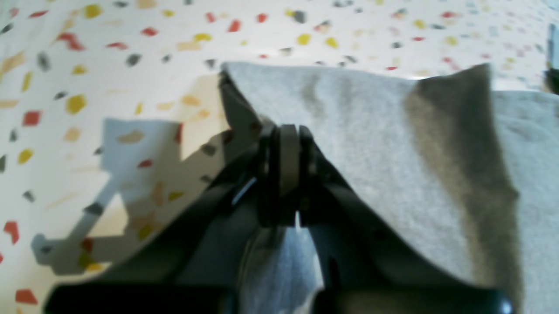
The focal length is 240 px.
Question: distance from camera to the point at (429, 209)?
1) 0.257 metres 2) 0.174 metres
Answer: 2

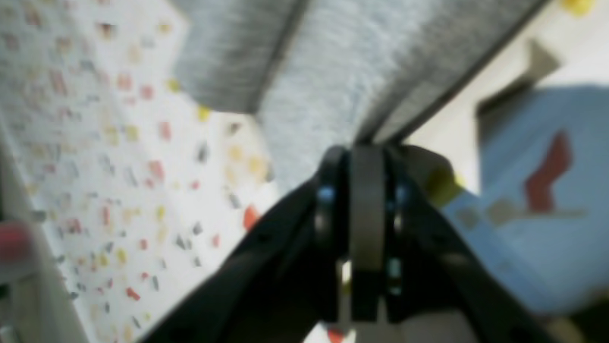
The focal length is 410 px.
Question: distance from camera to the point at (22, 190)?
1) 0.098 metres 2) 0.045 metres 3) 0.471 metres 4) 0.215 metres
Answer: 3

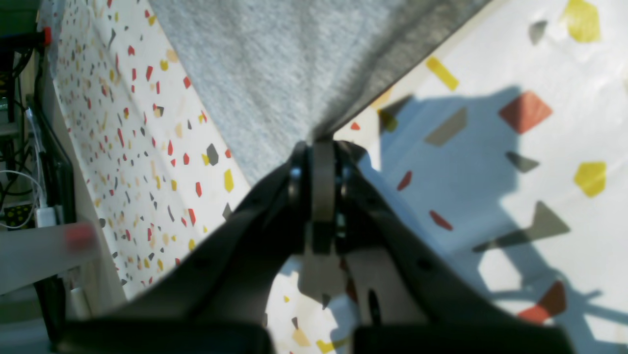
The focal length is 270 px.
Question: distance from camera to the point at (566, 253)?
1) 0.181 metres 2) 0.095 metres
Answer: 2

